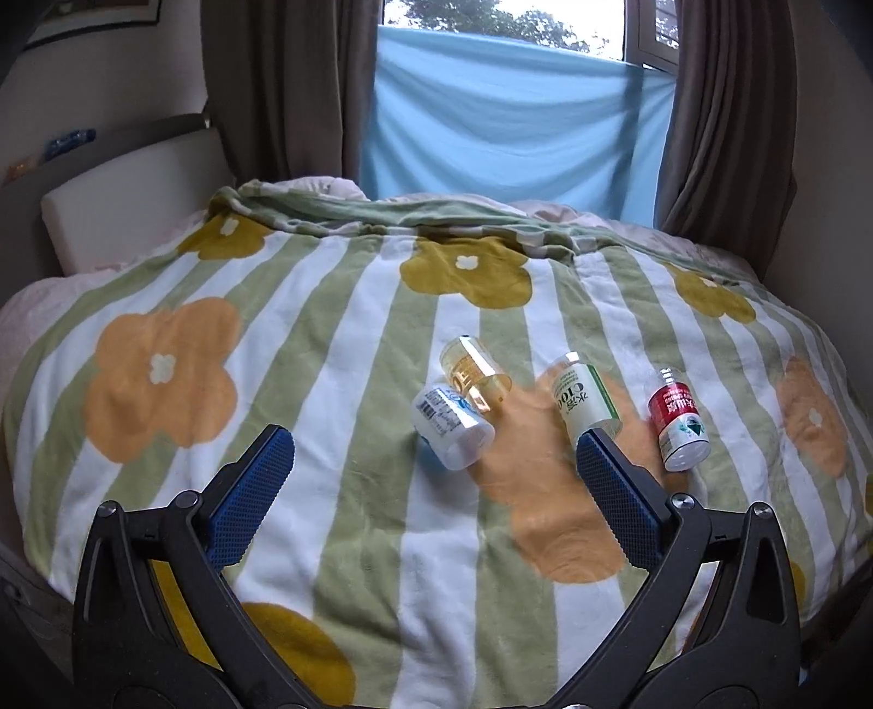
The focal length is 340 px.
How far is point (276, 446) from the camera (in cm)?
9.8
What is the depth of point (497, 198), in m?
1.065
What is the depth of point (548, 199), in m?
1.059
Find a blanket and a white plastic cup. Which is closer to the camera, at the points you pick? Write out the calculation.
Blanket: at (398, 580), depth ≈ 22.1 cm
White plastic cup: at (447, 419), depth ≈ 30.5 cm
Depths: 22.1 < 30.5
Answer: blanket
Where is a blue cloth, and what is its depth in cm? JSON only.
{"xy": [498, 119], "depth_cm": 90.2}
